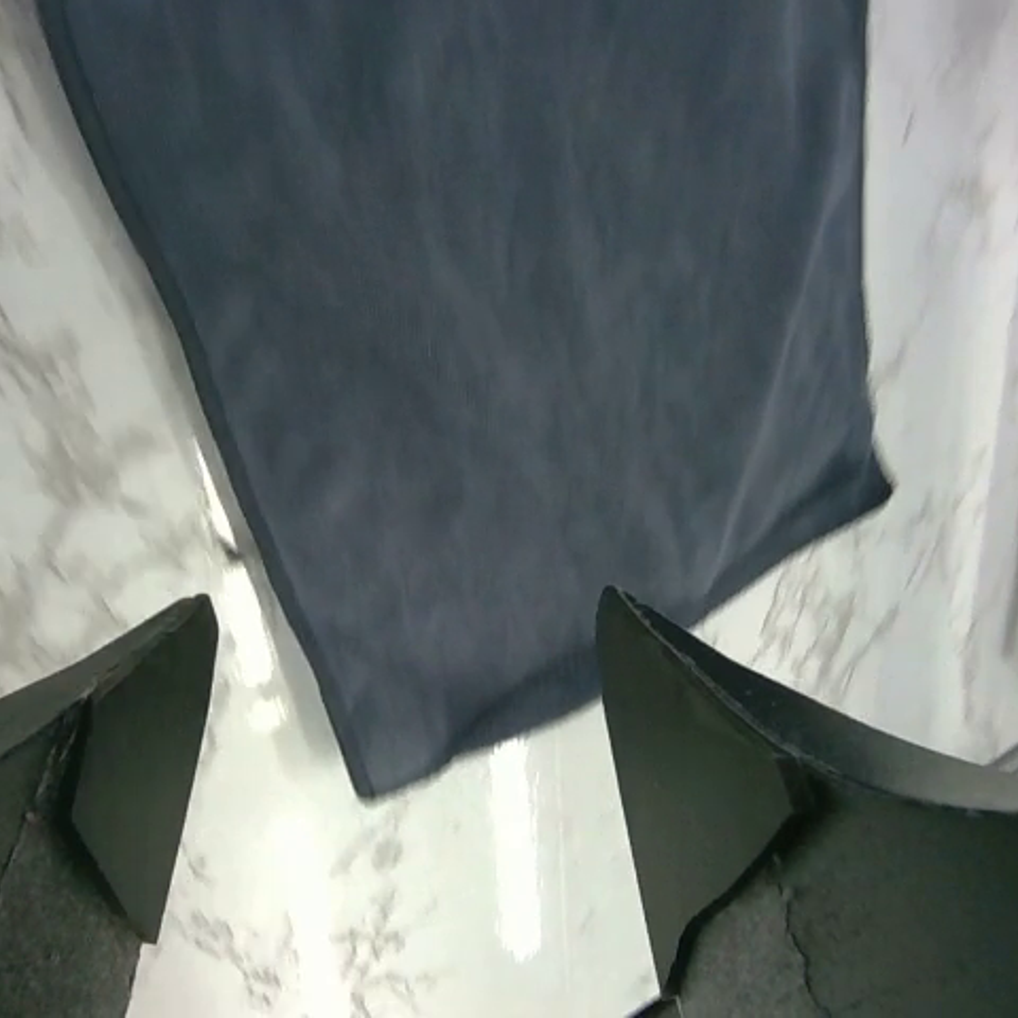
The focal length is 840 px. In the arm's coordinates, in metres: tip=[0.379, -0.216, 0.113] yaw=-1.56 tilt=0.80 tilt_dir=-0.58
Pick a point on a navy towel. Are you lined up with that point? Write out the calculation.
Navy towel: pixel (505, 266)
Going straight down, the gripper lands at: (223, 500)
Error right in the image ≈ 0.094 m
Error up in the image ≈ 0.066 m
Image right, in the arm's axes = (cos(yaw), sin(yaw)) = (cos(-1.56), sin(-1.56)) = (0.011, -1.000)
Image up, in the arm's axes = (-sin(yaw), cos(yaw)) = (1.000, 0.011)
Move = error right × image right + error up × image up = 0.094 × (0.011, -1.000) + 0.066 × (1.000, 0.011) = (0.067, -0.093) m
New position = tip + move = (0.379, -0.216) + (0.067, -0.093) = (0.446, -0.309) m
Length of the move = √(0.067² + (-0.093)²) = 0.115 m
Lined up (within 0.02 m)? 0.115 ≥ 0.02, so no
